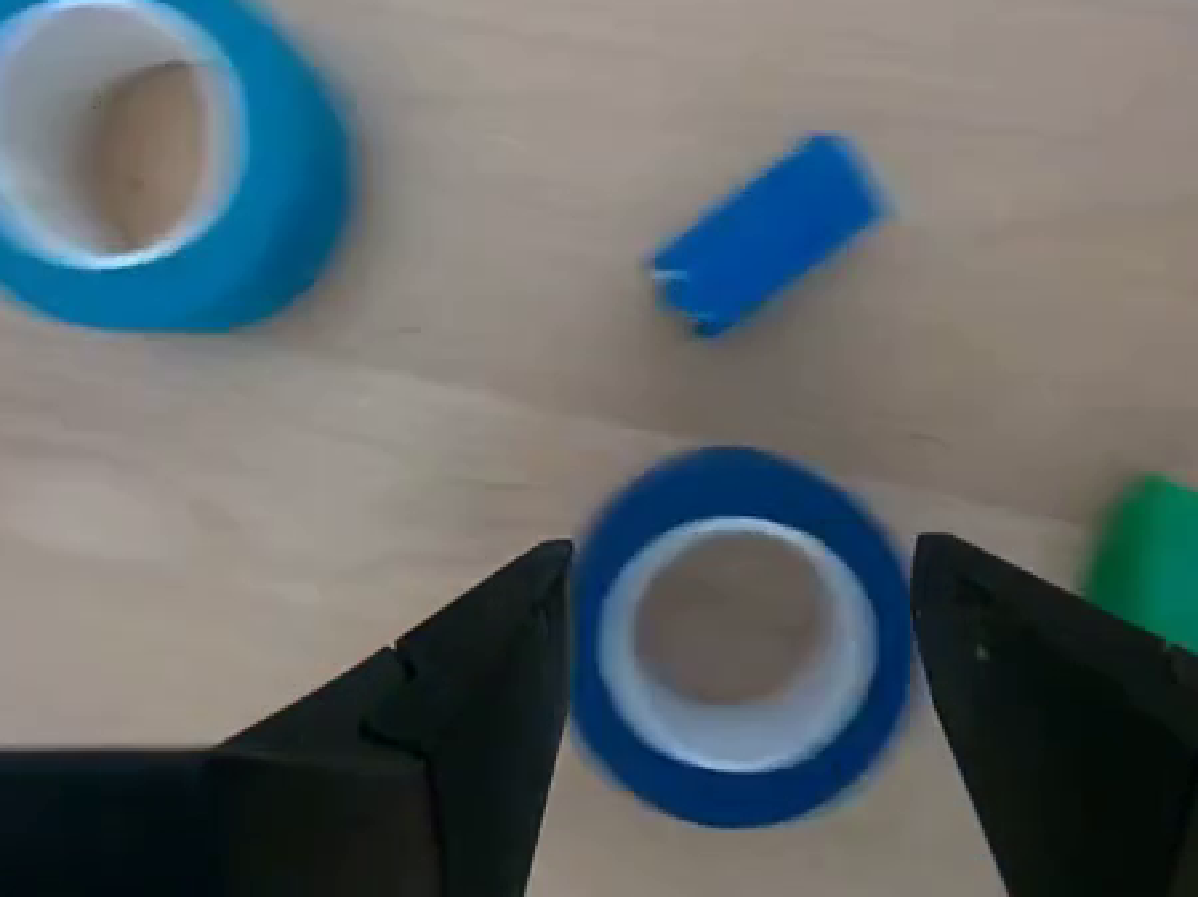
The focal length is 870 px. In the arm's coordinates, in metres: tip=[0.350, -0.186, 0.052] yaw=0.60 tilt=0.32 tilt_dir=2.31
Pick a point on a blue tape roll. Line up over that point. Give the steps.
Blue tape roll: at (717, 483)
Going straight down, the gripper lands at: (731, 531)
Error right in the picture ≈ -0.002 m
Error up in the picture ≈ 0.008 m
Picture right, in the arm's axes = (cos(yaw), sin(yaw)) = (cos(0.60), sin(0.60)) = (0.825, 0.565)
Picture up, in the arm's axes = (-sin(yaw), cos(yaw)) = (-0.565, 0.825)
Move = error right × picture right + error up × picture up = -0.002 × (0.825, 0.565) + 0.008 × (-0.565, 0.825) = (-0.006, 0.005) m
New position = tip + move = (0.350, -0.186) + (-0.006, 0.005) = (0.344, -0.181) m
Length of the move = √((-0.006)² + 0.005²) = 0.008 m
Lined up before the move (within 0.02 m)? 0.008 < 0.02, so yes
